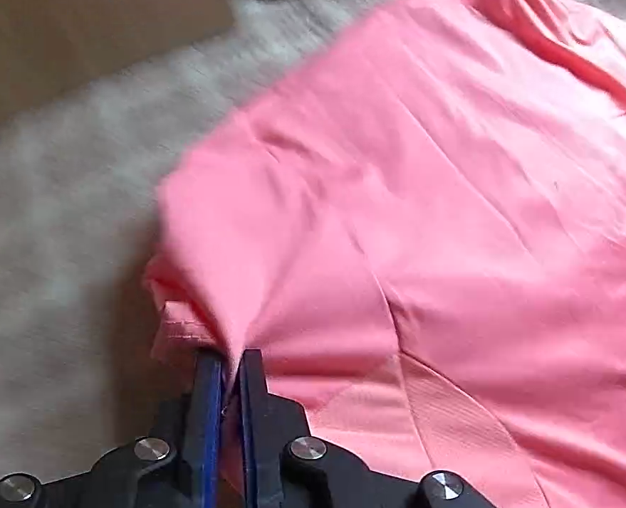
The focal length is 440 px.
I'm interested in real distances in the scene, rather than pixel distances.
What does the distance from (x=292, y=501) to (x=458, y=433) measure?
8.5cm

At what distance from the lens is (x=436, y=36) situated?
21.0 cm

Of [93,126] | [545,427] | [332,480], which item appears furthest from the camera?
[93,126]

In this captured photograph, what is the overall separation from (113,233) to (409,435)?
0.141 m

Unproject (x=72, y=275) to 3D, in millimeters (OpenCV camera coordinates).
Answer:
(-100, 10, 163)

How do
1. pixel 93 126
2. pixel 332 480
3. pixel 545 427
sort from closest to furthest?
pixel 332 480
pixel 545 427
pixel 93 126

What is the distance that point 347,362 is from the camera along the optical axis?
133mm

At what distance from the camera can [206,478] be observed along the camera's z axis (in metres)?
0.069

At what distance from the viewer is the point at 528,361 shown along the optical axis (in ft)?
0.466

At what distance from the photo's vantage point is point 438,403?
13.5 centimetres

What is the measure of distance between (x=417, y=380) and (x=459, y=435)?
2.5 cm

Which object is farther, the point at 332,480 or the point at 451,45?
the point at 451,45

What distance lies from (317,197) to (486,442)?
105mm

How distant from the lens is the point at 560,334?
146 millimetres

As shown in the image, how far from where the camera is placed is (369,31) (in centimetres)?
20.4

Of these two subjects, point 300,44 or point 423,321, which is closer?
point 423,321

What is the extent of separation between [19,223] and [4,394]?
80 millimetres

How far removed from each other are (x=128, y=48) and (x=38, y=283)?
0.411 ft

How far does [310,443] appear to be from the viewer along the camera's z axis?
7.7cm

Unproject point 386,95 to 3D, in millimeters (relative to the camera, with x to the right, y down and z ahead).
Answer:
(35, -70, 186)

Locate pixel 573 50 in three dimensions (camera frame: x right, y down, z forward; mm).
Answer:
(173, -124, 221)

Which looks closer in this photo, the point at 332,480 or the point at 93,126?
the point at 332,480

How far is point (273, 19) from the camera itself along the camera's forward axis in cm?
23.2
